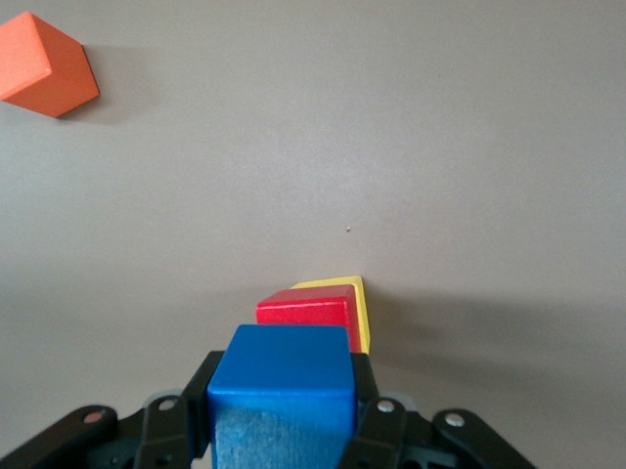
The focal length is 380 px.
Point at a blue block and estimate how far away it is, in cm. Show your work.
Location: (281, 386)
Opposite edges: (208, 397), (354, 397)
Apparent size = 354 - 208 = 146 px
Real size ~ 4.8 cm
Distance = focal length * real size / apparent size = 380 * 4.8 / 146 = 12.5 cm
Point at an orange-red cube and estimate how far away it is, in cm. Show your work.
Location: (46, 77)
Opposite edges: (49, 24), (49, 115)
Apparent size = 115 - 24 = 91 px
Real size ~ 7.0 cm
Distance = focal length * real size / apparent size = 380 * 7.0 / 91 = 29.2 cm
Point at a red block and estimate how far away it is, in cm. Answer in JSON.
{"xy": [318, 305], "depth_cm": 18.8}
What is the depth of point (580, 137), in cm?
25.7
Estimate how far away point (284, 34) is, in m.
0.29
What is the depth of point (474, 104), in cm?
26.9
